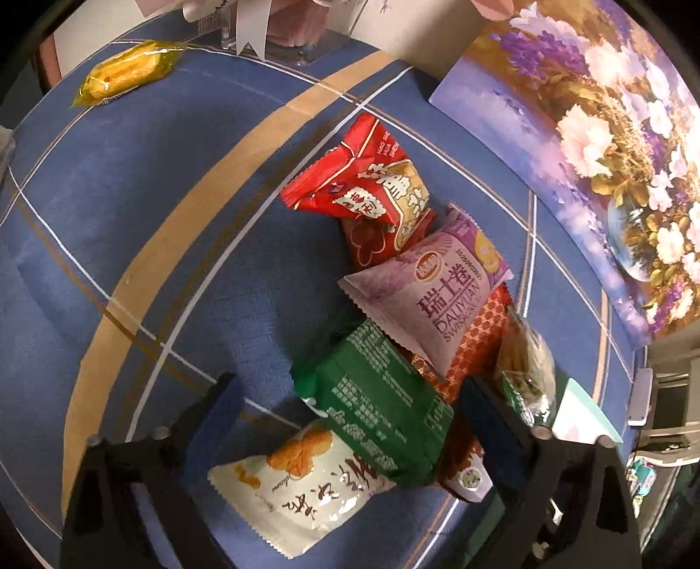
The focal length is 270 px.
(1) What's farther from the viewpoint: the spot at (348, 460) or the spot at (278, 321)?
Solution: spot at (278, 321)
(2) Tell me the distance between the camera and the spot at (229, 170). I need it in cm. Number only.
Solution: 13.6
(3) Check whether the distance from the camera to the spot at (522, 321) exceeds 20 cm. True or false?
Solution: False.
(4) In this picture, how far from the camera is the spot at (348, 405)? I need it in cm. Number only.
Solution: 9.2
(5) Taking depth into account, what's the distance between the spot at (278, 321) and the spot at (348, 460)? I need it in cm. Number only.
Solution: 7.5
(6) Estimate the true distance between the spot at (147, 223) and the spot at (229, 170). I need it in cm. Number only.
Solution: 5.8
